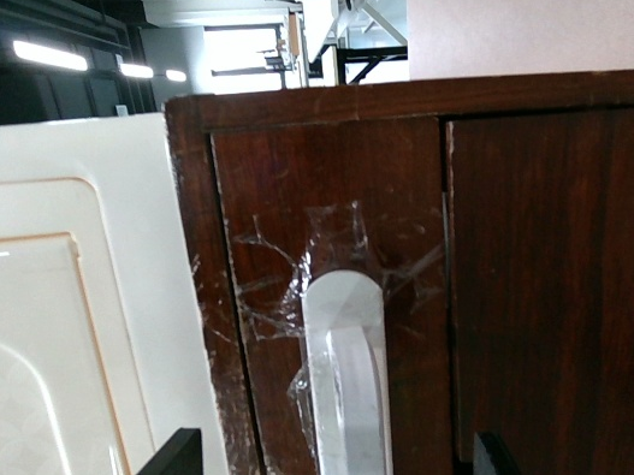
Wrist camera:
Up or down in the image: which way must the handle seen at (350, 404) move to reach the drawer seen at (557, 283)?
[A] up
[B] down
=> [A]
In the wrist camera image, does the drawer seen at (557, 283) need to be moved right or left to be at the handle seen at (350, 404)?
[A] right
[B] left
=> [B]
Hey, if I nudge the gripper 0.59 inches forward, are the fingertips going to end up short of the drawer seen at (557, 283)?
[A] No
[B] Yes
=> [B]
